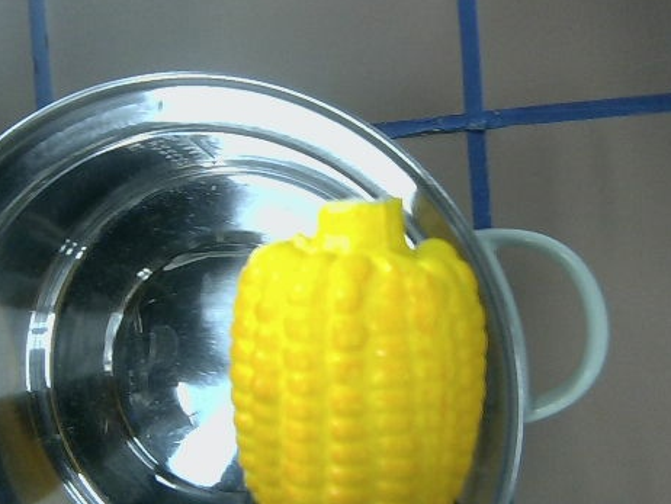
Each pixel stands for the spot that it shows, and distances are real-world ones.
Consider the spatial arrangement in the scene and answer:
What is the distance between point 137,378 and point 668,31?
335 millimetres

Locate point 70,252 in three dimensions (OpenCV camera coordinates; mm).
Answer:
(-123, 0, 306)

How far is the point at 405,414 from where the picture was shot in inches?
4.83

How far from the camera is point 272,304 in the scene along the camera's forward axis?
128 millimetres

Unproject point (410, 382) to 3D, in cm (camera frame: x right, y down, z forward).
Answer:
(1.4, 2.4, 12.3)

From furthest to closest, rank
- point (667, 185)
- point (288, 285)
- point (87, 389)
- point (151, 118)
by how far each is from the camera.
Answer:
point (667, 185) → point (87, 389) → point (151, 118) → point (288, 285)

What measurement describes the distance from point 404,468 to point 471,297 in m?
0.036

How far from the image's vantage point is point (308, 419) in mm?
124

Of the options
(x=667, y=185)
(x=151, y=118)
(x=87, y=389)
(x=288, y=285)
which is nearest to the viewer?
(x=288, y=285)

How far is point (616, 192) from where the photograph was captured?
14.52 inches

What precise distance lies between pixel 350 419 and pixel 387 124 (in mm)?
273

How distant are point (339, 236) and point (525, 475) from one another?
283 millimetres

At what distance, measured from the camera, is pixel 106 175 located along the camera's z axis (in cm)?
28.1

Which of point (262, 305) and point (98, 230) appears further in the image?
point (98, 230)

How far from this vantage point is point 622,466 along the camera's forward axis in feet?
1.191

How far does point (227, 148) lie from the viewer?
0.275m

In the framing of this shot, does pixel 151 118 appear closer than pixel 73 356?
Yes

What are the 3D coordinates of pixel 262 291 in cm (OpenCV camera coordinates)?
(-1.4, 0.8, 13.1)

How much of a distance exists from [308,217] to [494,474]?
139 mm

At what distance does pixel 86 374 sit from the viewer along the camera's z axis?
1.084 ft

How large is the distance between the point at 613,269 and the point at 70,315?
11.06 inches

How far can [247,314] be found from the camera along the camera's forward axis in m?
0.134

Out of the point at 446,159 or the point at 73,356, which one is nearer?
the point at 73,356
